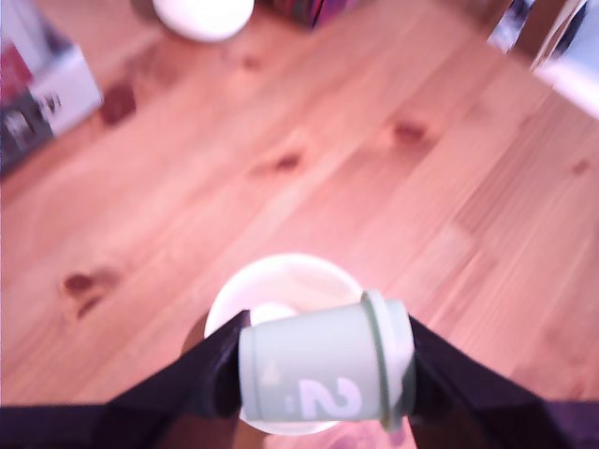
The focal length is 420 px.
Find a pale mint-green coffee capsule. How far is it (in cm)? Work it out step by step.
Position in the image: (333, 364)
Endpoints: (240, 361), (411, 361)
Size in the image = 411 - 240 = 171 px
Actual size ≈ 4.0 cm
Distance from the camera = focal length * actual size / size in the image = 420 * 4.0 / 171 = 9.8 cm
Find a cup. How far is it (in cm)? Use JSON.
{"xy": [282, 285], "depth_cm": 23.8}
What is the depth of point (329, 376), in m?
0.094
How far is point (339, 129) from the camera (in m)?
0.345
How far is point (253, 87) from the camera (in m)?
0.348
